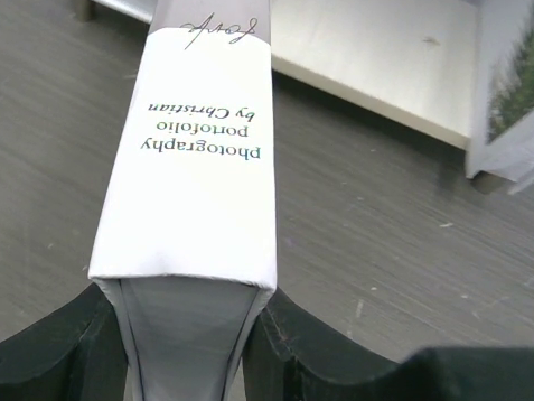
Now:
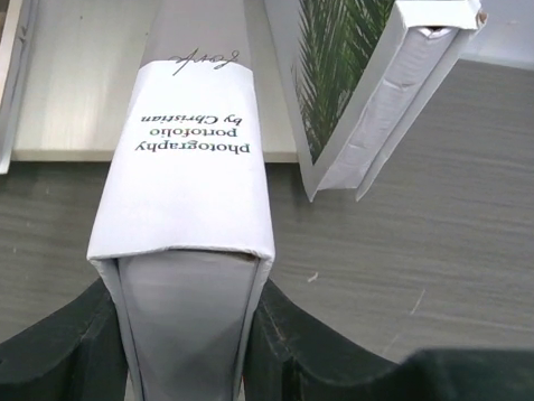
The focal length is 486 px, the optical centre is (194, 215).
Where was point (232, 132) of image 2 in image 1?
moved
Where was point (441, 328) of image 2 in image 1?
out of view
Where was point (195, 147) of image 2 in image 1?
moved
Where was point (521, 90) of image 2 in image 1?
out of view
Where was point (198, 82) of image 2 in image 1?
moved
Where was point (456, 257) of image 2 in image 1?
out of view
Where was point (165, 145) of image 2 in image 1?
moved
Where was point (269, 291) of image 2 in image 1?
on the gripper
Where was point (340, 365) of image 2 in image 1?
on the gripper
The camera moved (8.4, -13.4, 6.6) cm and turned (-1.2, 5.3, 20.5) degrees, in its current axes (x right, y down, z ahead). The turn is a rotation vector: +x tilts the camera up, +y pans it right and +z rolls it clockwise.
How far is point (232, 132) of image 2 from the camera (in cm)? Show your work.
Match in image 1: it moved, so can't triangulate
Depth ~ 12.9 cm
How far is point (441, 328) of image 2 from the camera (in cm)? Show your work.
Match in image 1: out of view, so can't triangulate
Depth ~ 40.8 cm
